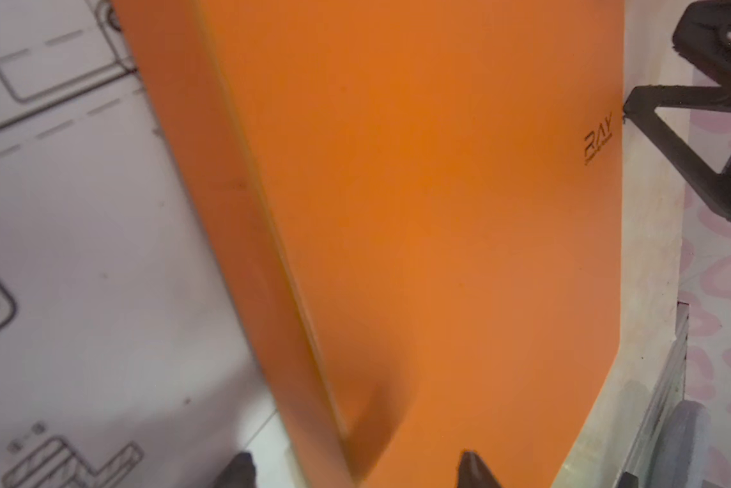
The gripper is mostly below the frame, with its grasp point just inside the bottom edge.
**Which is closest to the gripper fingers — the drawing sheet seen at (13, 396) or the orange cover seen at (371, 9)?**
The drawing sheet

